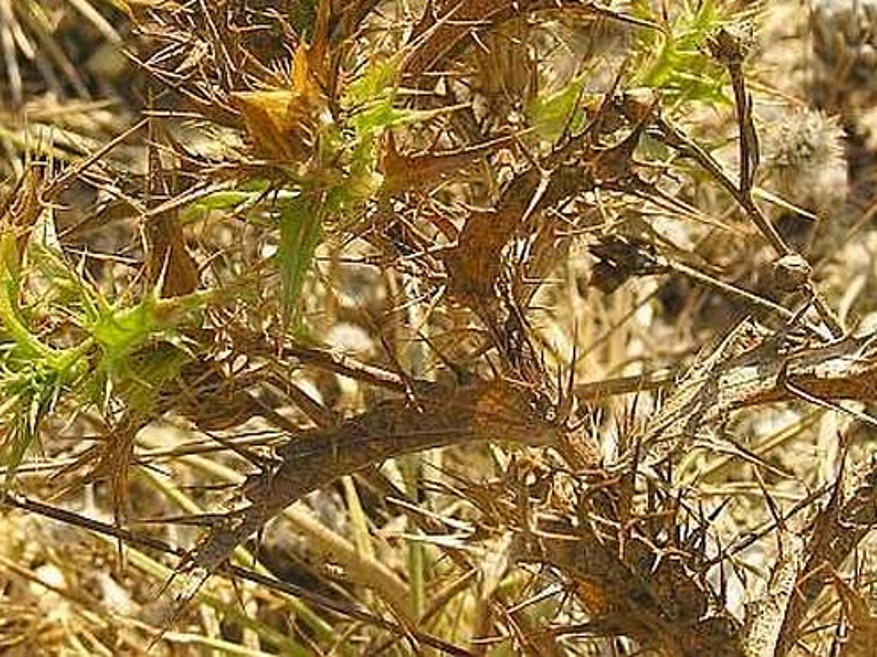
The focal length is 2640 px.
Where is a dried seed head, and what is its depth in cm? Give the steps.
Position in the image: (808, 158)
Opposite edges: (790, 112), (826, 210)
Size in pixels = √((826 - 790)² + (210 - 112)²) = 104 px
Physical size ≈ 1.8 cm
Distance = focal length · physical size / size in pixels = 2640 · 1.8 / 104 = 45.7 cm
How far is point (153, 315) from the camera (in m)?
0.326
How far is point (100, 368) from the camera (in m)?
0.326
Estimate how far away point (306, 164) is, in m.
0.312
